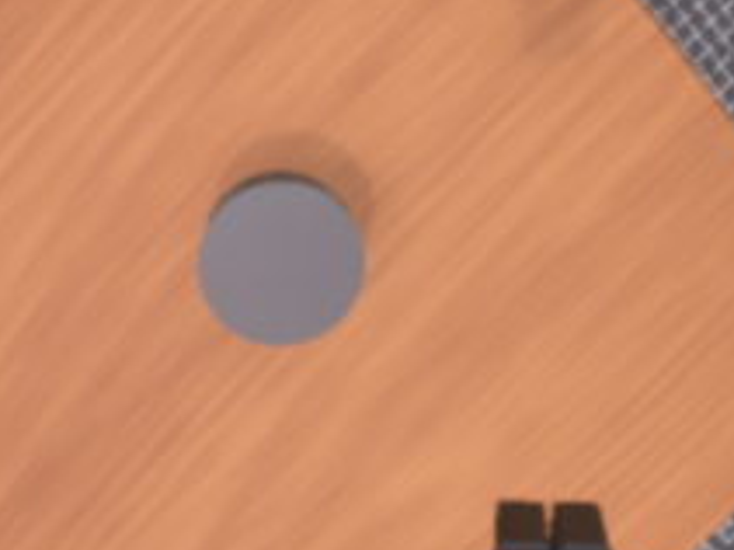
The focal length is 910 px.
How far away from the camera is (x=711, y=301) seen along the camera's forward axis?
0.882 ft

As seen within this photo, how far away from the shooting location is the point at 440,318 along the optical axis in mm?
260

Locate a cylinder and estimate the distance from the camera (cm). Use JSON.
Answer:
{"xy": [280, 259], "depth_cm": 23.0}

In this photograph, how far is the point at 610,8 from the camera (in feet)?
0.797

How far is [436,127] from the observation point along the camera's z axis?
0.809 ft

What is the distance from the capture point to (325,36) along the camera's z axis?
0.778 feet

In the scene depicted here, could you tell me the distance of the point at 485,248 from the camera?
25.7cm
